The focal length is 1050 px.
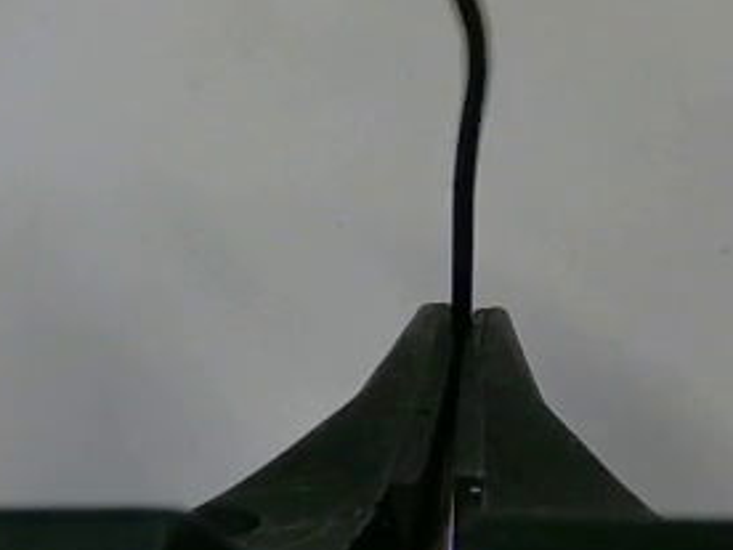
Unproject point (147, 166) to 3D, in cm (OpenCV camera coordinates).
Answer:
(-9.9, -5.0, 49.0)

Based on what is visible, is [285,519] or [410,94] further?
[410,94]

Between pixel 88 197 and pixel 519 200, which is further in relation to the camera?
pixel 88 197

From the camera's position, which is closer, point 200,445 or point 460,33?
point 200,445

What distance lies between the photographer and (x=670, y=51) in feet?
1.416

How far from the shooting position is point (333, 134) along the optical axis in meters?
0.466

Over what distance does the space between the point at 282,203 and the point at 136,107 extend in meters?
0.106

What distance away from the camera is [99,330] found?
1.475ft

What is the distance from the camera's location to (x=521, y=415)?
102 mm

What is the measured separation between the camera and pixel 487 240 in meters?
0.413

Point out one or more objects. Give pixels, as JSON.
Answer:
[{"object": "thin black cable", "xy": [476, 57]}]

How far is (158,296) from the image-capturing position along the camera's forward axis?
44.9 cm

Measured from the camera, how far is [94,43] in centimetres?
54.5

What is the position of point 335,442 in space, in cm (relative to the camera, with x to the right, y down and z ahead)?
(-0.3, 1.5, 9.8)

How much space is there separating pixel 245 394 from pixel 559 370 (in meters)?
0.121

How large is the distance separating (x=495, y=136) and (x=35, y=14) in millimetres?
277

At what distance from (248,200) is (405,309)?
0.095 metres

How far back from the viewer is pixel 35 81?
21.37 inches
